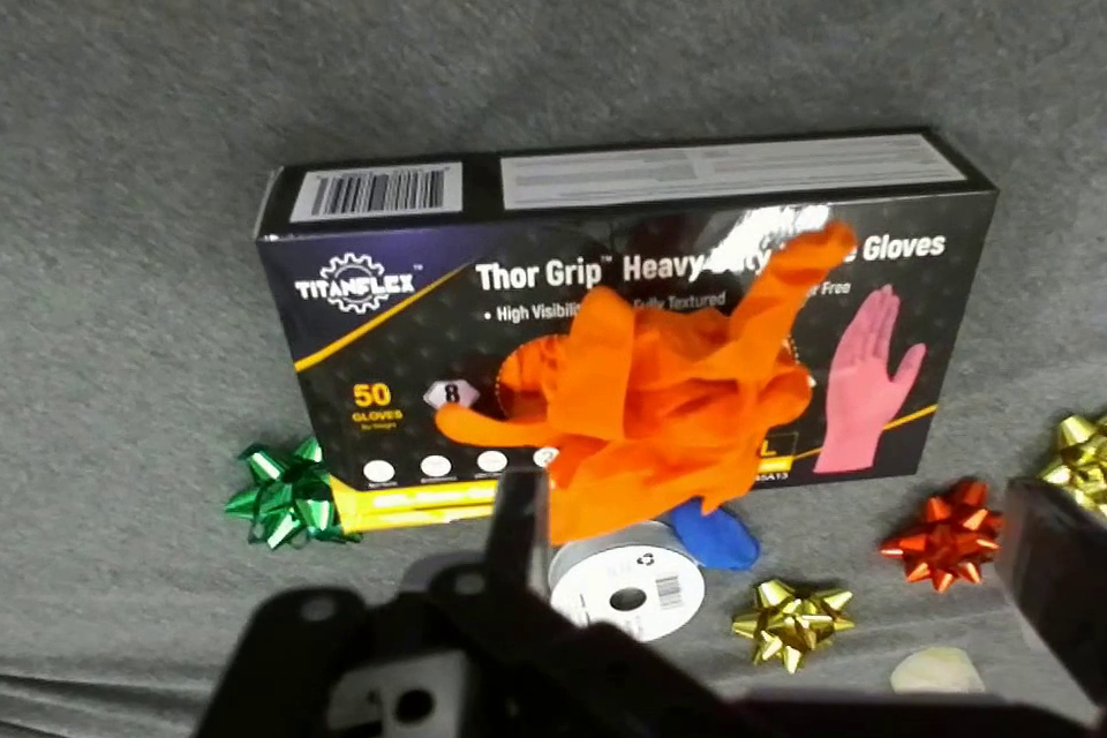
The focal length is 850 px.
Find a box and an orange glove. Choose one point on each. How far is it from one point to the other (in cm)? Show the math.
Box: pixel (437, 256), depth ≈ 26.8 cm
Orange glove: pixel (657, 391), depth ≈ 26.0 cm
Difference in the image plane ≈ 8.2 cm
Depth difference = 26.8 − 26.0 = 0.8 cm
Straight-line distance = √(difference in the image plane² + depth difference²) = √(8.2² + 0.8²) = 8.2 cm
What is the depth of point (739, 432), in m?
0.26
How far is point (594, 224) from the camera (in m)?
0.27
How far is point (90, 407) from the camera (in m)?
0.35
